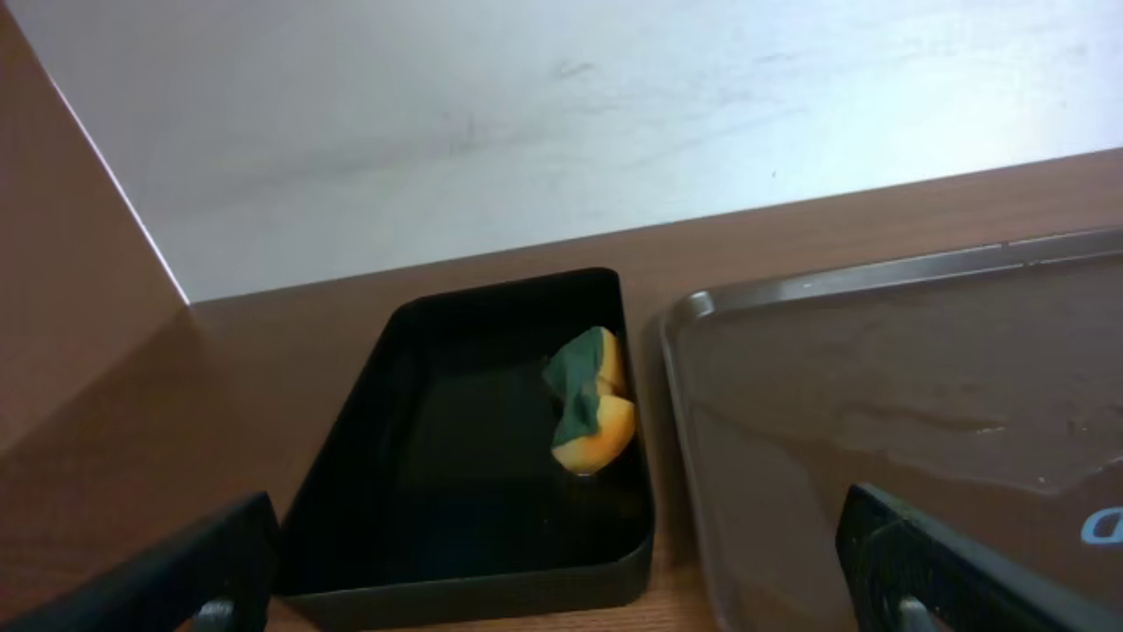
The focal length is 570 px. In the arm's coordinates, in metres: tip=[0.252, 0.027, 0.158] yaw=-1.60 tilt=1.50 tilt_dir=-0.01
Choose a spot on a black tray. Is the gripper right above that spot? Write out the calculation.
Black tray: at (446, 529)
Going straight down, the gripper lands: below the picture
Offset right in the picture ≈ -0.099 m
Offset up in the picture ≈ 0.147 m
Picture right, in the arm's axes = (cos(yaw), sin(yaw)) = (cos(-1.60), sin(-1.60)) = (-0.029, -1.000)
Picture up, in the arm's axes = (-sin(yaw), cos(yaw)) = (1.000, -0.029)
Move = offset right * picture right + offset up * picture up = -0.099 * (-0.029, -1.000) + 0.147 * (1.000, -0.029) = (0.150, 0.095) m
Goal = tip + move = (0.252, 0.027) + (0.150, 0.095) = (0.402, 0.122) m
Length of the move = sqrt(0.150^2 + 0.095^2) = 0.178 m
Lined up (within 0.02 m)? 0.178 >= 0.02, so no
